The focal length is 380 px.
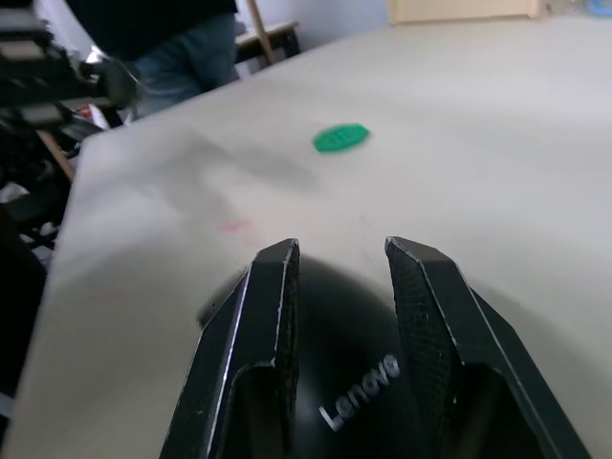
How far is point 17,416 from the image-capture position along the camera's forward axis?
17.6 centimetres

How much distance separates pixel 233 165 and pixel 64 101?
151 mm

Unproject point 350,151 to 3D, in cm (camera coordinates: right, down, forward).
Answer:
(3.7, -6.0, 30.7)

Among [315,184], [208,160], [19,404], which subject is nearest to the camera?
[19,404]

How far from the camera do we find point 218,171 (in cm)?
35.1

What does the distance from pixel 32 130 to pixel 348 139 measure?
225 millimetres

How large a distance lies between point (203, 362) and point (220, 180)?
286 mm

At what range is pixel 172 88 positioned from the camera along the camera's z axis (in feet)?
3.003

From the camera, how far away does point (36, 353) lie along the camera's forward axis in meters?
0.211

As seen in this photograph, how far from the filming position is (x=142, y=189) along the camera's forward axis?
1.206 ft

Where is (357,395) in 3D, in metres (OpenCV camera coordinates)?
(0.014, 0.047, 0.102)

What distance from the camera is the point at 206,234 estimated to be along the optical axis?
26.3 cm

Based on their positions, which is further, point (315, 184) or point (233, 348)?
point (315, 184)

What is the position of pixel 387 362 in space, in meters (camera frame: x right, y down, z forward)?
(0.024, 0.040, 0.108)

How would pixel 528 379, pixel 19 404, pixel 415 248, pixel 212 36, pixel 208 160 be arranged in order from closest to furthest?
pixel 528 379
pixel 415 248
pixel 19 404
pixel 208 160
pixel 212 36

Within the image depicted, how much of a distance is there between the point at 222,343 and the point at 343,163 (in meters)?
0.243

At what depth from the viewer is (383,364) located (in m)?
0.108

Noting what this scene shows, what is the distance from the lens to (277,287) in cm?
7.0

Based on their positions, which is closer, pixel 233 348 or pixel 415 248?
pixel 233 348

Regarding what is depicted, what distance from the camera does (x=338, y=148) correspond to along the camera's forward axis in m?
0.316

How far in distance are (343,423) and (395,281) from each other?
40mm

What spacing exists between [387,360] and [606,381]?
7.2 cm

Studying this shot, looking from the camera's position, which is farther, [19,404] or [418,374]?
[19,404]
